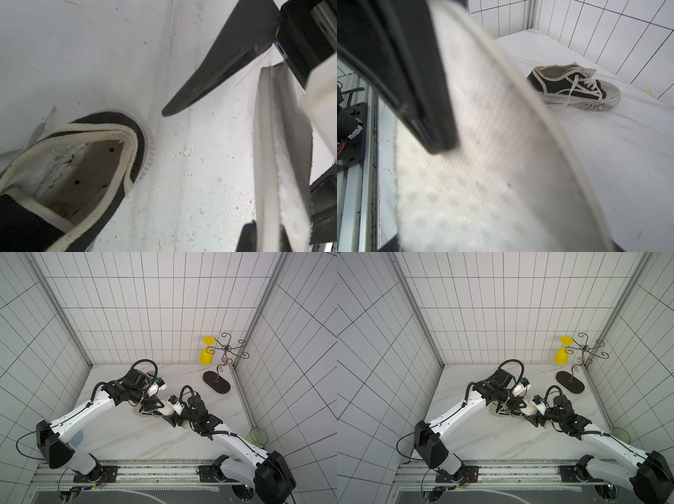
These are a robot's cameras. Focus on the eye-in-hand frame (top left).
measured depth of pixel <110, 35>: 33.8 centimeters
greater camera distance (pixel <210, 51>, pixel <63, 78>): pixel <63, 78>
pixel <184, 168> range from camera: 33.0 centimeters
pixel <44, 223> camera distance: 26.0 centimeters
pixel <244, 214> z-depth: 33.2 centimeters
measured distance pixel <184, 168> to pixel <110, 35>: 16.1 centimeters
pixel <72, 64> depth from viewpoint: 33.0 centimeters
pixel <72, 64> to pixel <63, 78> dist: 1.5 centimeters
